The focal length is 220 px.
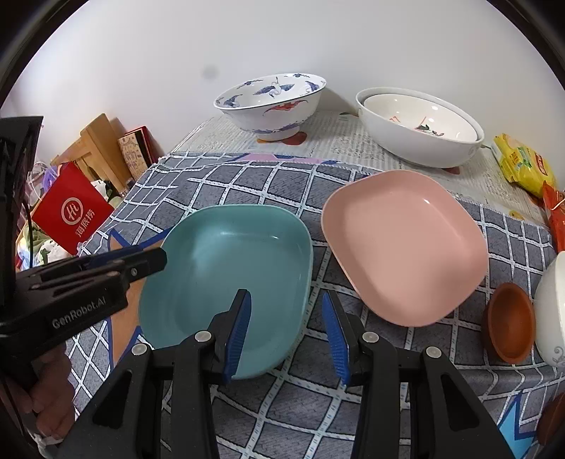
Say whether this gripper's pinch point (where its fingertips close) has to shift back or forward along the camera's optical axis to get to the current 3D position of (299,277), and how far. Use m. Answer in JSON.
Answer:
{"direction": "forward", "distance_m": 0.041}

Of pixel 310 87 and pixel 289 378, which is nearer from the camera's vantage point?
pixel 289 378

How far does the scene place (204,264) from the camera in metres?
0.197

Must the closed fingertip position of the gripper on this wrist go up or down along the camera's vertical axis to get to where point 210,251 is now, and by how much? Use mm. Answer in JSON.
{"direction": "up", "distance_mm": 26}

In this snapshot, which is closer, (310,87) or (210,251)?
(210,251)

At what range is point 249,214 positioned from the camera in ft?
0.644

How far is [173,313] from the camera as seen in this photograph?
0.166 meters

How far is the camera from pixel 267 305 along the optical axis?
16.4 centimetres

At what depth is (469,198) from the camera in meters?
0.191

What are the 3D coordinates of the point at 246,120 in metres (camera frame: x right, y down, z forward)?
(-0.055, -0.166, 0.264)

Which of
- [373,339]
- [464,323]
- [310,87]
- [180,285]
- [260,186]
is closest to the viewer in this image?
[373,339]

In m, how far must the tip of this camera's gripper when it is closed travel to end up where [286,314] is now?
0.033

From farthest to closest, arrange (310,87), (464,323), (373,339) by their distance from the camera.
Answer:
(310,87) > (464,323) > (373,339)

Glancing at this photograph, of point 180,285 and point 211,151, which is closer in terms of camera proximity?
point 180,285

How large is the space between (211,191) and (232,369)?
8.43 inches

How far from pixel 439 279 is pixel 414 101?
31.5 centimetres

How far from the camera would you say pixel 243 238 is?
20.3cm

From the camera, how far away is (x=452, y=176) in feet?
0.747

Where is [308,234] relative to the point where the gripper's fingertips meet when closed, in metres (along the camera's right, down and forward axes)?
(0.015, -0.041, 0.031)

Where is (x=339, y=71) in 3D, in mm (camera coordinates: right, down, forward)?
(95, -308, 298)

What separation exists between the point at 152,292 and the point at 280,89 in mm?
396

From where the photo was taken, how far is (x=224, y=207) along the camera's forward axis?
0.658 feet

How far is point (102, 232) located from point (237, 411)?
29.8 cm

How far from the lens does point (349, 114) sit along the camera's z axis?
347 mm

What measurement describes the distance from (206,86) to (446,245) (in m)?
0.546

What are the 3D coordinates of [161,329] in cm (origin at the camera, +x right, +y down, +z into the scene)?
(-10.5, 7.4, 14.9)

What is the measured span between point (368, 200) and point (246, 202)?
128 millimetres
